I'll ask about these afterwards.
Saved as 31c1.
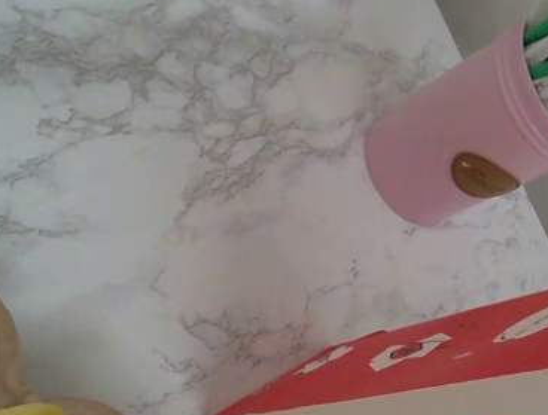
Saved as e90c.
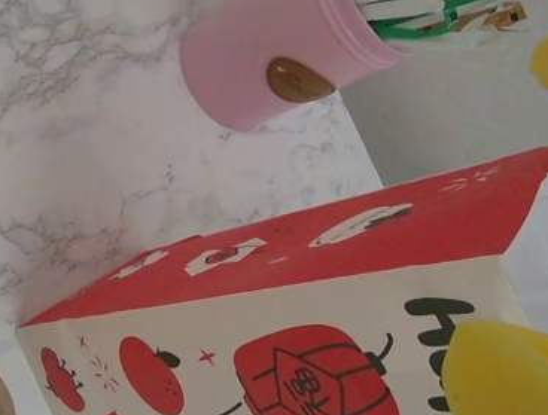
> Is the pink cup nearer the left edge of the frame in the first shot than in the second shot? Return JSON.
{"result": "no"}
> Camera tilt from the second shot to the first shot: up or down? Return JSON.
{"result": "up"}
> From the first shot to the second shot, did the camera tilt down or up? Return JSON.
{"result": "down"}
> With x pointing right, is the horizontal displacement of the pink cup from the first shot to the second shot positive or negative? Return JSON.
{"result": "negative"}
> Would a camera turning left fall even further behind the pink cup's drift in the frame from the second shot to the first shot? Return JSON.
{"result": "yes"}
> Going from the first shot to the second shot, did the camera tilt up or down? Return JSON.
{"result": "down"}
